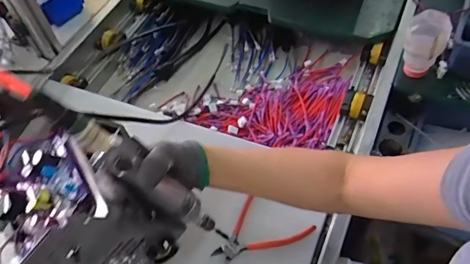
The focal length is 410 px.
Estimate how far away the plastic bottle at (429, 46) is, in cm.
69.8
